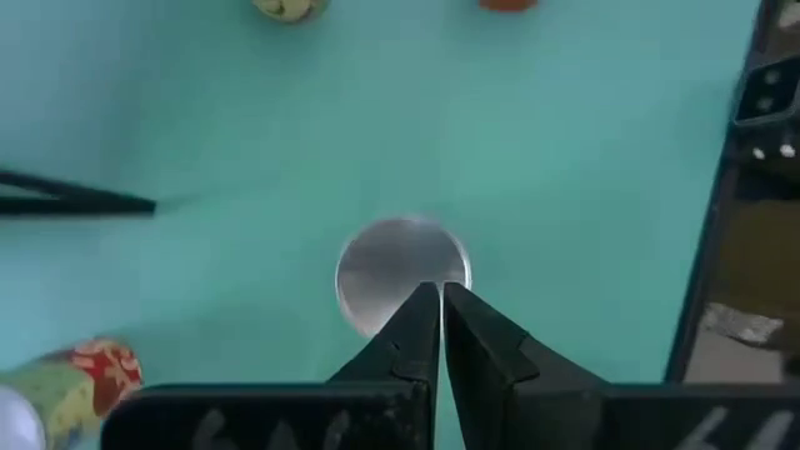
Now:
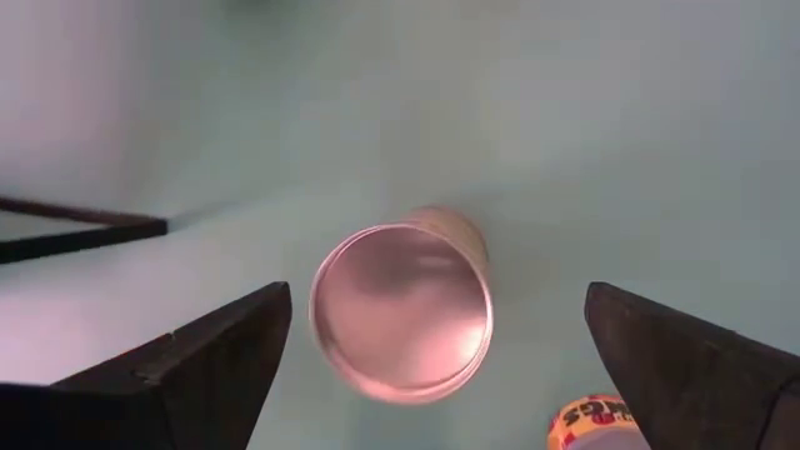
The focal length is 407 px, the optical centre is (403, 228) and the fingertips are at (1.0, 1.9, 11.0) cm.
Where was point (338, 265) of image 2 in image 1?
[353, 251]
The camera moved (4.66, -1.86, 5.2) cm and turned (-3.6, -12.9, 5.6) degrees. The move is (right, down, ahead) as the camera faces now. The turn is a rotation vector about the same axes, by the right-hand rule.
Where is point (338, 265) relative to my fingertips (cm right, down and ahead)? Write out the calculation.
Match in image 1: (353, 251)
Lens distortion: small
With the camera's turn undone = (353, 251) rotated by (3.6, 12.9, -5.6) degrees = (446, 226)
Parallax in x = 446 - 338 = 108 px
Pixels from centre = 446 - 403 = 43 px
Depth = (focal length * move right - pixels from centre * move ahead) / parallax = (407 * 4.66 - 43 * 5.2) / 108 = (1896.62 - 223.6) / 108 = 1673.02 / 108 = 15.5 cm
Right of the camera = (x - centre x) * depth / focal length = (338 - 403) * 15.5 / 407 = -2.5 cm
Down from the camera = (y - centre y) * depth / focal length = (265 - 228) * 15.5 / 407 = 1.4 cm
Offset = (right, down, depth) - fingertips = (-2.5, 1.4, 15.5) - (1.0, 1.9, 11.0) = (-3.5, -0.5, 4.5) cm
Is that point where the fingertips would close? no
